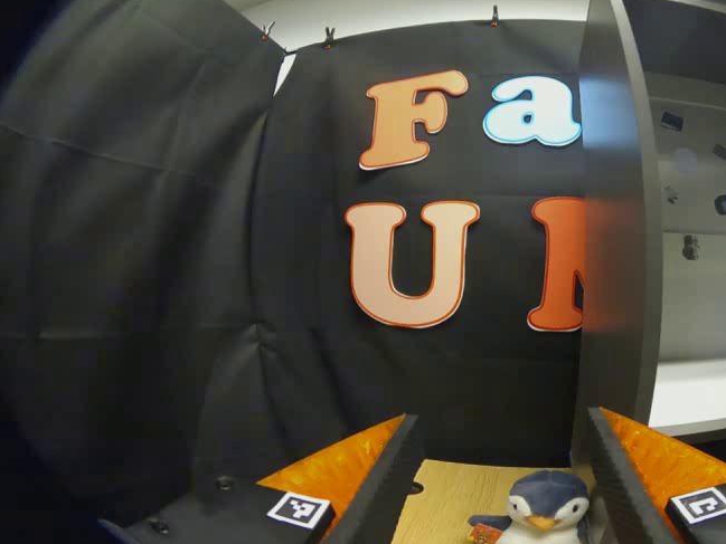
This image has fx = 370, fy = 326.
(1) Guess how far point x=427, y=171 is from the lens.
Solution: about 774 mm
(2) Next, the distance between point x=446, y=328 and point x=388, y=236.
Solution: about 266 mm
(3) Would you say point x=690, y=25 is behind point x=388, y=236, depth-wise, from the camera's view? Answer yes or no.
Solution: no
